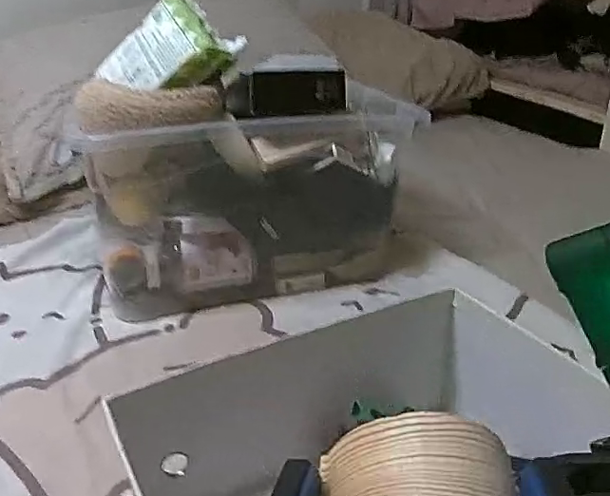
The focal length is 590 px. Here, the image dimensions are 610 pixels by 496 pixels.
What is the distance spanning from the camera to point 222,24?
1.143 m

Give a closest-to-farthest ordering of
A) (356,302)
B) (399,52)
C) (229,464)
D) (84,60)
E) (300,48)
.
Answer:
(229,464)
(356,302)
(84,60)
(300,48)
(399,52)

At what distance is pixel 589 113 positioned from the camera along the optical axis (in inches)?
43.13

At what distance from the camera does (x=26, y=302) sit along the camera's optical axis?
62.6 cm

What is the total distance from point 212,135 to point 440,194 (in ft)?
1.569

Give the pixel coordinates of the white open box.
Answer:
(271, 426)

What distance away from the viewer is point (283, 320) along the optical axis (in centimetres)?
60.7

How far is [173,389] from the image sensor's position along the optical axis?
339mm

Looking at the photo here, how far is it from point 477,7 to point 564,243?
130.2 centimetres

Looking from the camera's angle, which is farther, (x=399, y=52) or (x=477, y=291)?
(x=399, y=52)

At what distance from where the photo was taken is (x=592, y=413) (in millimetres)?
321

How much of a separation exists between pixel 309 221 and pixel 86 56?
0.628 meters

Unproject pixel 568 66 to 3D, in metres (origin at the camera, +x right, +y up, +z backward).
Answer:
(0.606, 0.452, -1.249)

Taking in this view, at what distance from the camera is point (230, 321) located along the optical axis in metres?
0.604

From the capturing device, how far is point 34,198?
2.782ft

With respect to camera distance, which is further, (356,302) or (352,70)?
(352,70)

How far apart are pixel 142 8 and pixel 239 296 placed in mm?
802

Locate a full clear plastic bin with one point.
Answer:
(242,207)

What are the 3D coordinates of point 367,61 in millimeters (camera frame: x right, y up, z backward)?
(124, 413, -1239)
